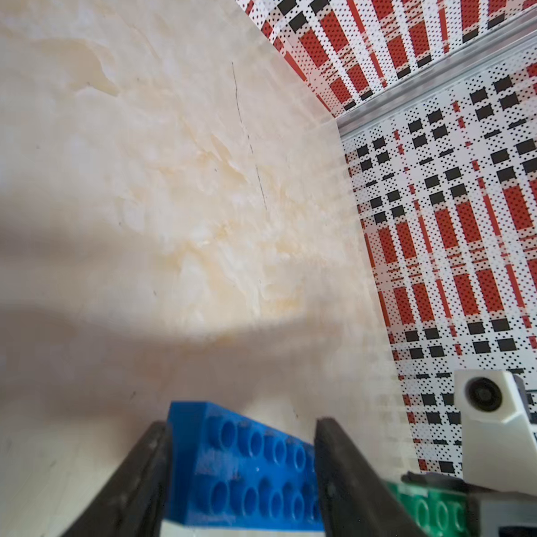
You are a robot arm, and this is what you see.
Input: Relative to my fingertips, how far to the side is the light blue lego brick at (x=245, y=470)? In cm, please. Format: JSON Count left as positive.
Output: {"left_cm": -0.1}
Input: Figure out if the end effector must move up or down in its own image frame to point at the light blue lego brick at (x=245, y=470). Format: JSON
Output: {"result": "down"}
